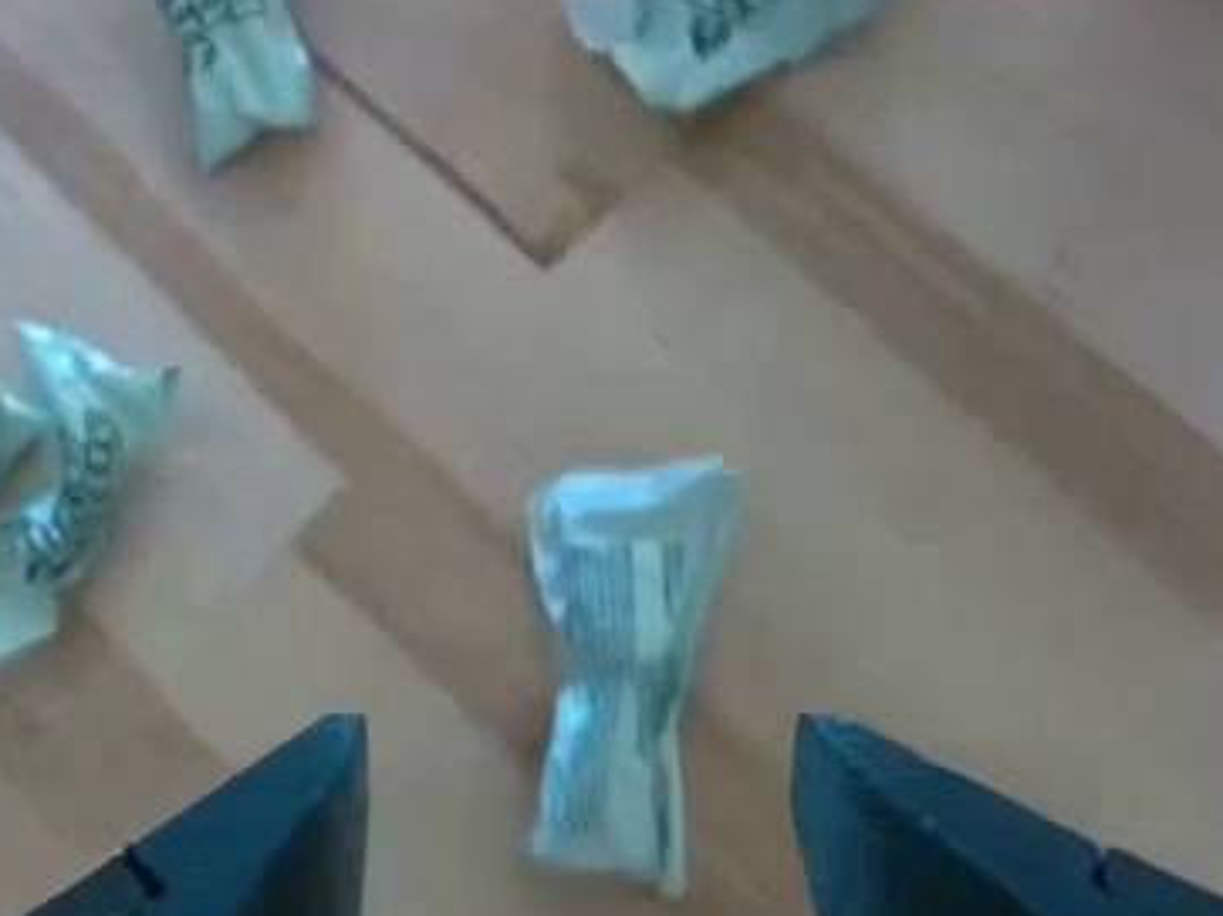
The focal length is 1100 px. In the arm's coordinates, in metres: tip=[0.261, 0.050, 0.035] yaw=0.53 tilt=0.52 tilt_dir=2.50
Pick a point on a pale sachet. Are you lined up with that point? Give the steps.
Pale sachet: pixel (630, 525)
Spot straight below the gripper: (643, 756)
Gap right in the picture ≈ -0.002 m
Gap up in the picture ≈ 0.032 m
Picture right, in the arm's axes = (cos(yaw), sin(yaw)) = (cos(0.53), sin(0.53)) = (0.863, 0.506)
Picture up, in the arm's axes = (-sin(yaw), cos(yaw)) = (-0.506, 0.863)
Move = gap right × picture right + gap up × picture up = -0.002 × (0.863, 0.506) + 0.032 × (-0.506, 0.863) = (-0.018, 0.027) m
Goal = tip + move = (0.261, 0.050) + (-0.018, 0.027) = (0.243, 0.077) m
Length of the move = √((-0.018)² + 0.027²) = 0.032 m
Lined up (within 0.02 m)? 0.032 ≥ 0.02, so no
